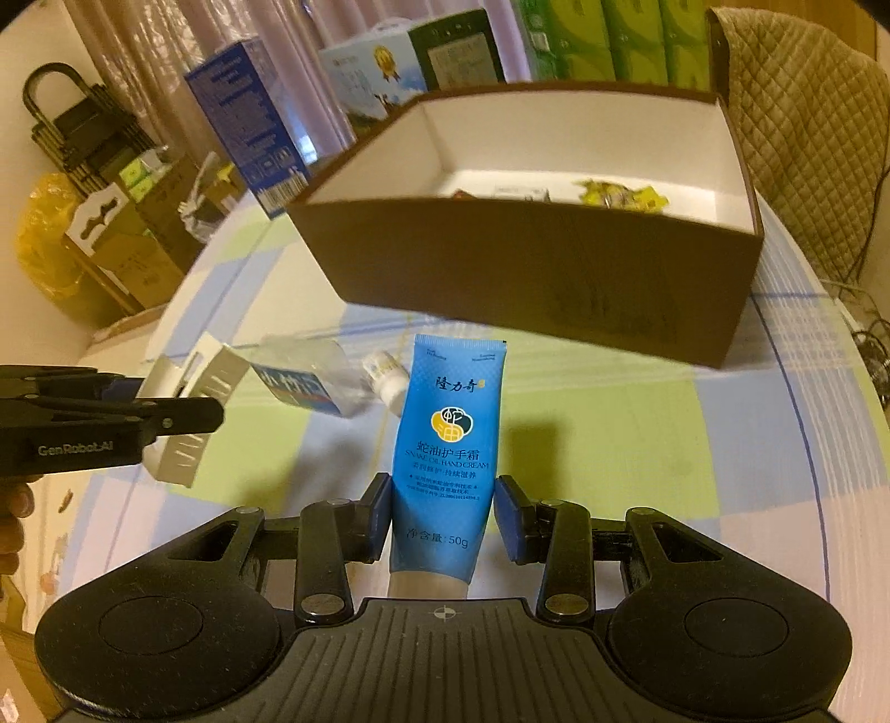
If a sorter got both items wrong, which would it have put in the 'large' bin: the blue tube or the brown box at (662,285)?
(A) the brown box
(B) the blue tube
(B) the blue tube
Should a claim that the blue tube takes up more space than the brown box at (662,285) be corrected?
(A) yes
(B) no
(A) yes
